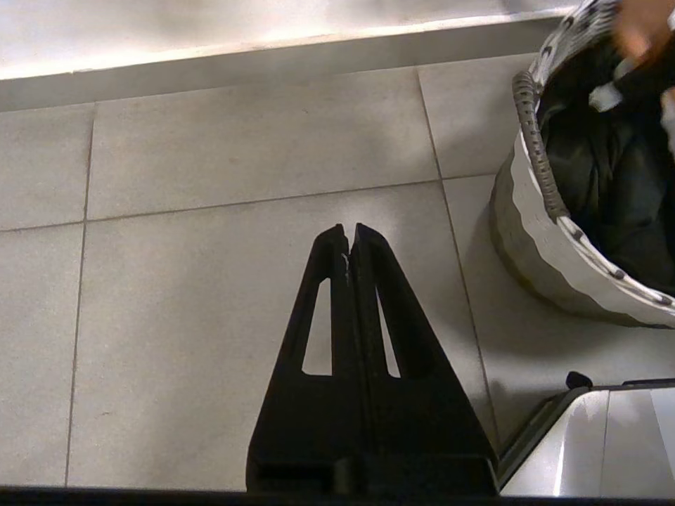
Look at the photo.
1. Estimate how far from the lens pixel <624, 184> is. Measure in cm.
~43.3 centimetres
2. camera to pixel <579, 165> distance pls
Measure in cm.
~44.8 centimetres
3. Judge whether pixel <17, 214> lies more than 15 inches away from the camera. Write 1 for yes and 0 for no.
1
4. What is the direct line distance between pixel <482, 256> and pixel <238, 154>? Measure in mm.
~428 millimetres
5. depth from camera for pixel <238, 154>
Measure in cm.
~77.0 centimetres
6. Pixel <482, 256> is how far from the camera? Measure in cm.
~71.5 centimetres
